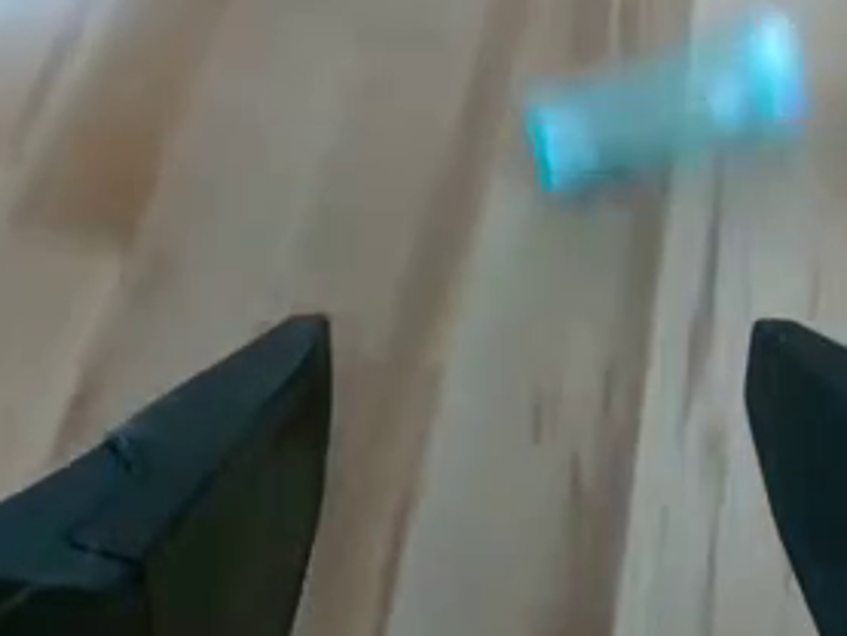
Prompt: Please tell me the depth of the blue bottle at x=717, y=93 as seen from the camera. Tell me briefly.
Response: The depth of the blue bottle at x=717, y=93 is 22.6 centimeters.

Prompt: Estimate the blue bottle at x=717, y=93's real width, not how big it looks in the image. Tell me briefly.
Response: The breadth of the blue bottle at x=717, y=93 is about 2.3 centimeters.

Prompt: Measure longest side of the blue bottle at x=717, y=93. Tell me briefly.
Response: In real life, the blue bottle at x=717, y=93 is about 6.3 centimeters long.

